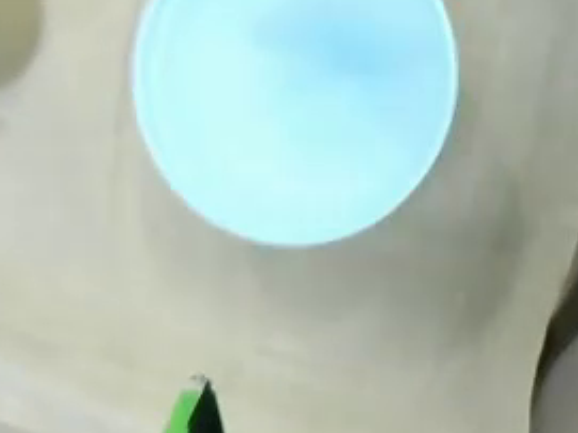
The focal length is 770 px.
The camera is separated from the spot at column 118, row 116 by 340 mm.
The photo places the spot at column 280, row 325 at a depth of 327 mm.
Of the spot at column 338, row 265 and the spot at column 312, row 56, the more distant from the viewpoint is the spot at column 338, row 265.
